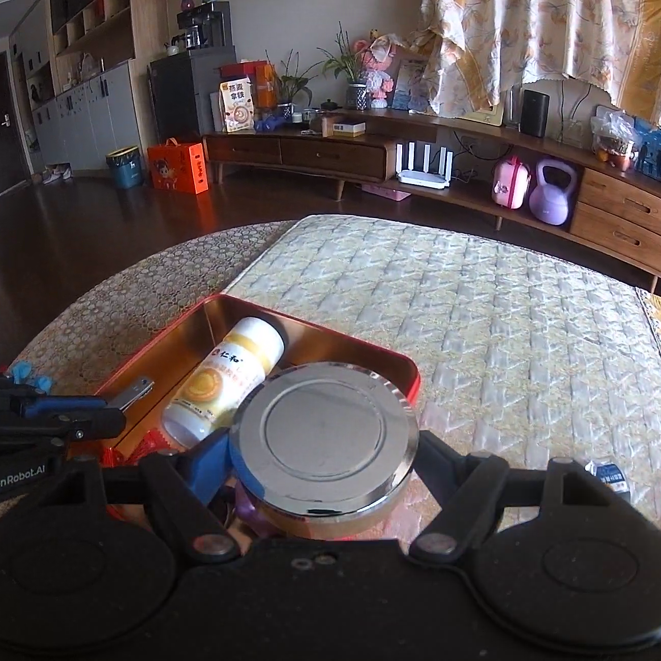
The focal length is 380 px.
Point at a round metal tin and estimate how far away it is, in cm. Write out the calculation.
Location: (324, 439)
Endpoints: (230, 436), (417, 445)
Apparent size = √((417 - 230)² + (445 - 436)²) = 187 px
Real size ≈ 5.7 cm
Distance from the camera = focal length · real size / apparent size = 380 · 5.7 / 187 = 11.6 cm
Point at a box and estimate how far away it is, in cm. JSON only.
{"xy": [177, 163], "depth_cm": 196.7}
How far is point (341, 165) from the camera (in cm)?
163.0
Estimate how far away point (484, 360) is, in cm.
32.0
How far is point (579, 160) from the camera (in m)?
1.087
